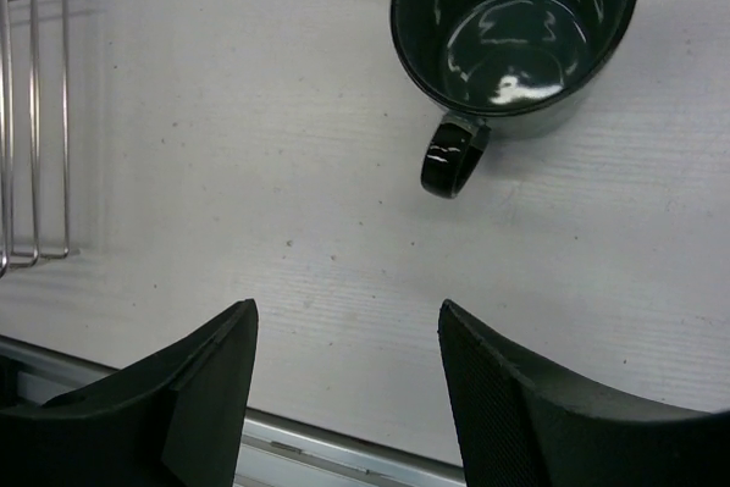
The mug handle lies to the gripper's right.
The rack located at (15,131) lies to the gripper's left.
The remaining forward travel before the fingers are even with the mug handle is 7.3 cm.
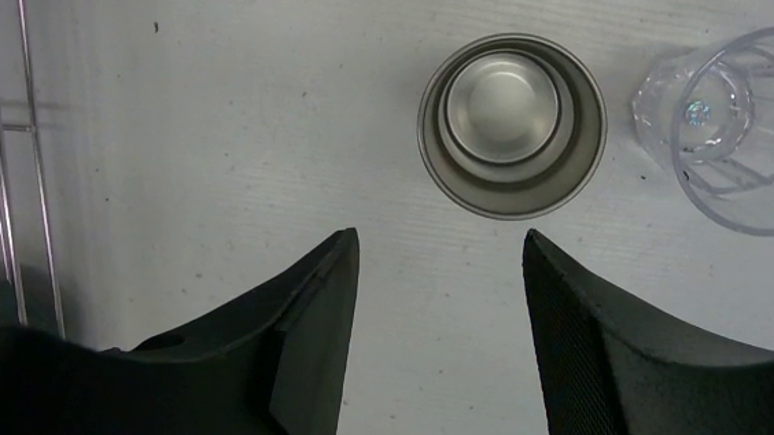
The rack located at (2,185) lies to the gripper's left.
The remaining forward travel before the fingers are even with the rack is 11.7 cm.
